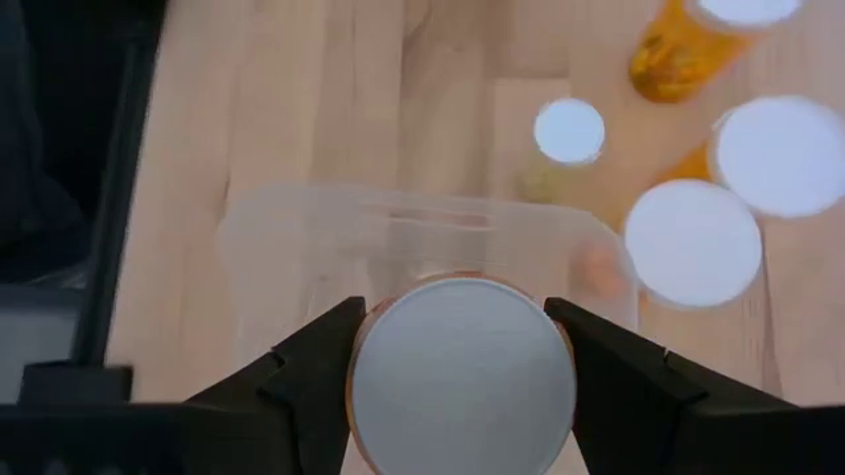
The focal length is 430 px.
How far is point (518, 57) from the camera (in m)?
0.233
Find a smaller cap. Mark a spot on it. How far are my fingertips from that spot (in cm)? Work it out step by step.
Where the fingertips would meet: pixel (461, 312), depth: about 10.9 cm
Smaller cap: pixel (568, 123), depth: about 16.3 cm
Ahead = object depth - fingertip depth = 16.3 - 10.9 = 5.4 cm
Right of the fingertips: about 4.6 cm
Down from the fingertips: about -6.3 cm
Total distance = sqrt(ahead^2 + right^2 + down^2) = sqrt(5.4^2 + 4.6^2 + (-6.3)^2) = 9.5 cm
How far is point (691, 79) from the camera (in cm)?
19.9
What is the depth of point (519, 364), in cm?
8.5
